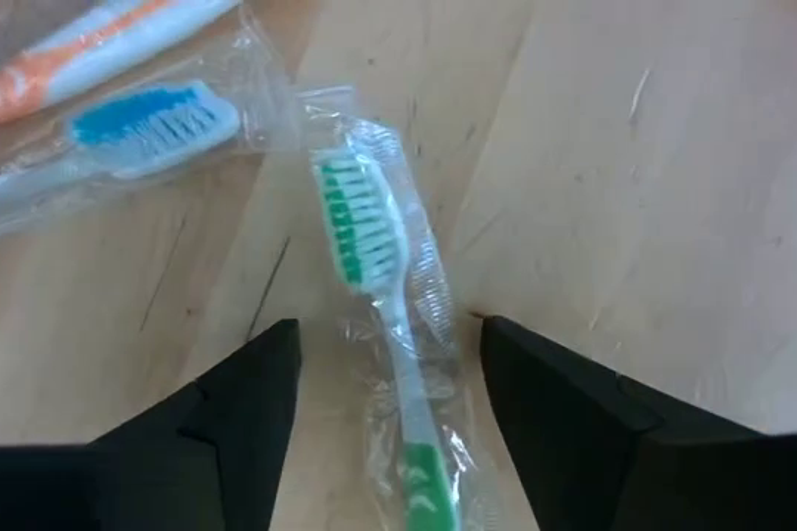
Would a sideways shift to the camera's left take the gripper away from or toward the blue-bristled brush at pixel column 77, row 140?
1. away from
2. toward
2.
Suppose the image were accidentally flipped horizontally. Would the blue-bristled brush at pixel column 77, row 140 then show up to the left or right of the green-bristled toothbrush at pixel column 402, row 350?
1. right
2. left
1.
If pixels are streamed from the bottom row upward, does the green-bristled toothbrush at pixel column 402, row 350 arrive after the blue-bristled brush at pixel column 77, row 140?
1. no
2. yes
1.
